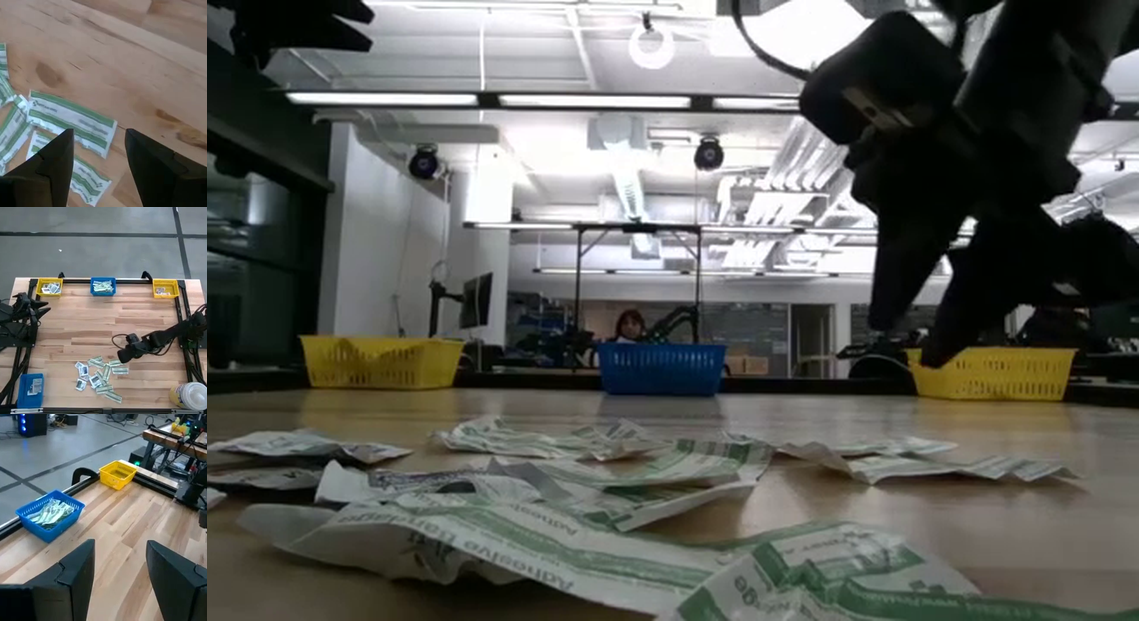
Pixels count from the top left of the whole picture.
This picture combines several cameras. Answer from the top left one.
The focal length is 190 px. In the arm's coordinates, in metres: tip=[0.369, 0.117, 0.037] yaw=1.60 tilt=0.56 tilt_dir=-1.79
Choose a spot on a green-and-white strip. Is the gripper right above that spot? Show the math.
Green-and-white strip: at (71, 120)
Where the gripper would land: (125, 117)
Gap right in the picture ~ -0.048 m
Gap up in the picture ~ -0.010 m
Picture right, in the arm's axes = (cos(yaw), sin(yaw)) = (cos(1.60), sin(1.60)) = (-0.029, 1.000)
Picture up, in the arm's axes = (-sin(yaw), cos(yaw)) = (-1.000, -0.029)
Move = gap right * picture right + gap up * picture up = -0.048 * (-0.029, 1.000) + (-0.010) * (-1.000, -0.029) = (0.011, -0.048) m
Goal = tip + move = (0.369, 0.117) + (0.011, -0.048) = (0.380, 0.069) m
Distance to move = sqrt(0.011**2 + (-0.048)**2) = 0.049 m
Lined up (within 0.02 m)? 0.049 >= 0.02, so no
